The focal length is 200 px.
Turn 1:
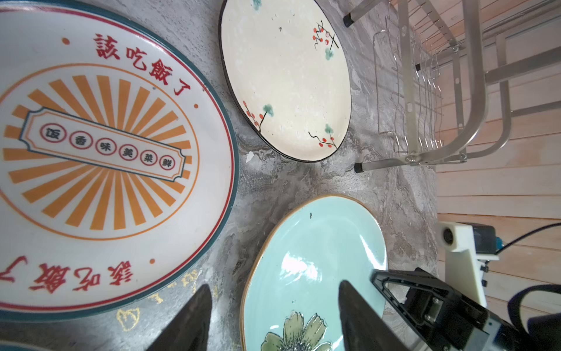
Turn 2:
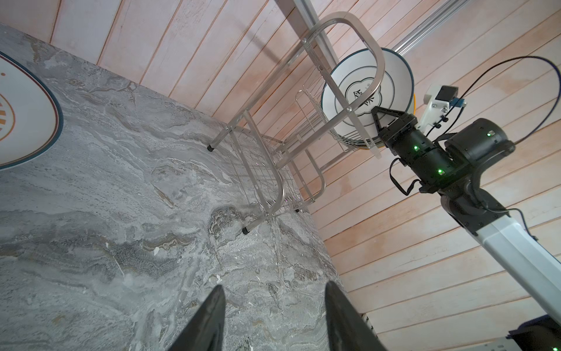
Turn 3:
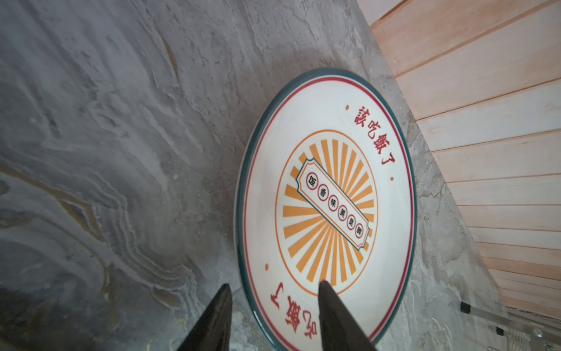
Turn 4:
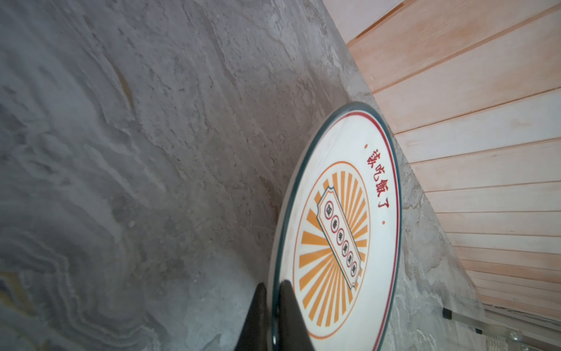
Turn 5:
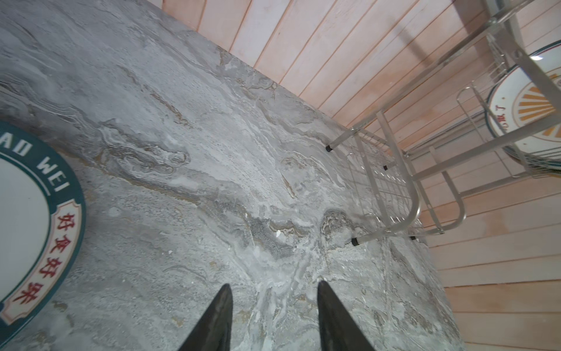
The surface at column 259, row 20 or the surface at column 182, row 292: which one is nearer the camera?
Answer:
the surface at column 182, row 292
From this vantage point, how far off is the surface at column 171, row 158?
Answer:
approx. 10.6 inches
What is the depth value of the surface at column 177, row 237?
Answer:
approx. 9.3 inches
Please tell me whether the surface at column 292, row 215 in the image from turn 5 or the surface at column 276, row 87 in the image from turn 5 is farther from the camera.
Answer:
the surface at column 276, row 87 in the image from turn 5
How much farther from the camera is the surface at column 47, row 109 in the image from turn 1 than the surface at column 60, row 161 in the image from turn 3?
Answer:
1.6 inches
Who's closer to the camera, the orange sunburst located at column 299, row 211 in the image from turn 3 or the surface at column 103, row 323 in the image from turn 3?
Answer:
the surface at column 103, row 323 in the image from turn 3
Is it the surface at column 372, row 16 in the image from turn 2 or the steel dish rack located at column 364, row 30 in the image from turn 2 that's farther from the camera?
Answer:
the surface at column 372, row 16 in the image from turn 2
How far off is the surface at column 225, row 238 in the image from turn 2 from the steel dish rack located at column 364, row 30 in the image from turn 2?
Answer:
approx. 17.3 inches
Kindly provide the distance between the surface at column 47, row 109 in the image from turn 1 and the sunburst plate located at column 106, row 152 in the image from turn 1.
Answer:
approx. 1.4 inches
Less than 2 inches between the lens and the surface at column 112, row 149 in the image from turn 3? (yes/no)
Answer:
no
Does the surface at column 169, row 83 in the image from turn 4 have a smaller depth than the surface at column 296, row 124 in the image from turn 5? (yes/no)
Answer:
yes
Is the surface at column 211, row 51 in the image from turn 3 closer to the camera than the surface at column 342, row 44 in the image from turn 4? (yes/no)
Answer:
yes
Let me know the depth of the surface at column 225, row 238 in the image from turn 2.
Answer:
approx. 16.4 inches
